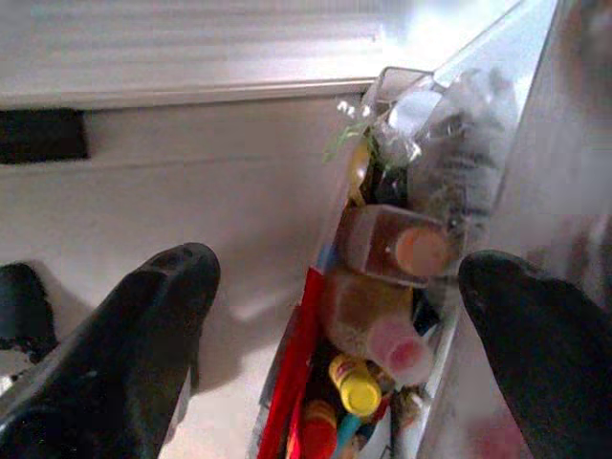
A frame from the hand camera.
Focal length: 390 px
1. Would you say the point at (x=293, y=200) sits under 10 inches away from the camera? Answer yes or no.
no
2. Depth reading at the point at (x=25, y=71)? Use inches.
19.4 inches
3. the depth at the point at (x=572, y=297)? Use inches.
2.8 inches
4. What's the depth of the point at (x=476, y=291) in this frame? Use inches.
3.6 inches
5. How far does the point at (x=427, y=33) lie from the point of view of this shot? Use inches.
20.3 inches
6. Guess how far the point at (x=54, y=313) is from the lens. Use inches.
23.3 inches
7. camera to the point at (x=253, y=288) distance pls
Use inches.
25.3 inches
